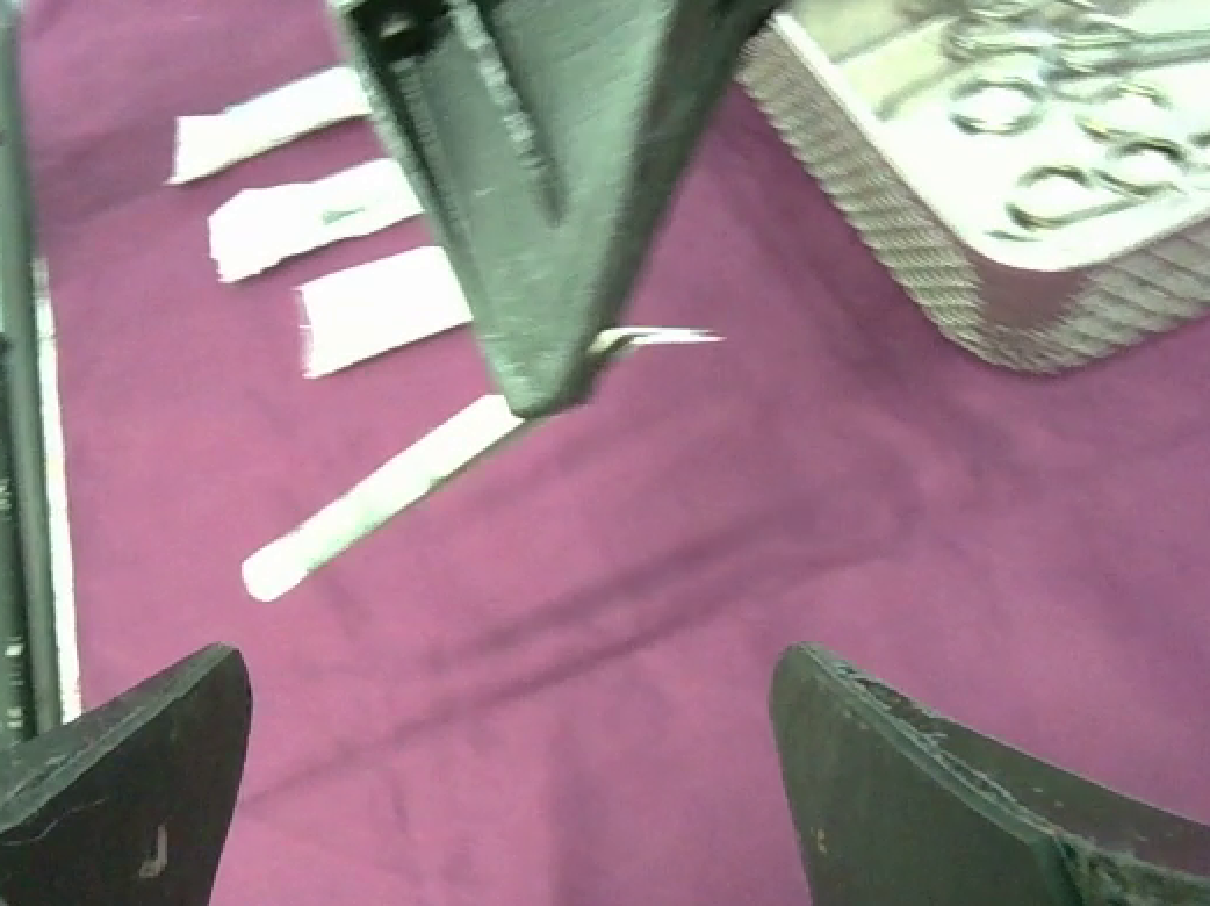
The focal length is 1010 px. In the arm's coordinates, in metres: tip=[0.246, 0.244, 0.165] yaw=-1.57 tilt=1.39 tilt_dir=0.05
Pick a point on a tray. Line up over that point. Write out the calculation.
Tray: at (1048, 298)
Where the gripper would land: (665, 870)
Gap right in the picture ≈ 0.123 m
Gap up in the picture ≈ 0.134 m
Picture right, in the arm's axes = (cos(yaw), sin(yaw)) = (cos(-1.57), sin(-1.57)) = (0.001, -1.000)
Picture up, in the arm's axes = (-sin(yaw), cos(yaw)) = (1.000, 0.001)
Move = gap right × picture right + gap up × picture up = 0.123 × (0.001, -1.000) + 0.134 × (1.000, 0.001) = (0.134, -0.123) m
Target = tip + move = (0.246, 0.244) + (0.134, -0.123) = (0.380, 0.121) m
Length of the move = √(0.134² + (-0.123)²) = 0.182 m
Lined up already (within 0.02 m)? 0.182 ≥ 0.02, so no
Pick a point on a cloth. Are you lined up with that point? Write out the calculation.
Cloth: at (1136, 554)
Where the gripper would land: (665, 870)
Gap right in the picture ≈ 0.141 m
Gap up in the picture ≈ 0.079 m
Picture right, in the arm's axes = (cos(yaw), sin(yaw)) = (cos(-1.57), sin(-1.57)) = (0.001, -1.000)
Picture up, in the arm's axes = (-sin(yaw), cos(yaw)) = (1.000, 0.001)
Move = gap right × picture right + gap up × picture up = 0.141 × (0.001, -1.000) + 0.079 × (1.000, 0.001) = (0.079, -0.141) m
Target = tip + move = (0.246, 0.244) + (0.079, -0.141) = (0.325, 0.103) m
Length of the move = √(0.079² + (-0.141)²) = 0.162 m
Lined up (within 0.02 m)? 0.162 ≥ 0.02, so no
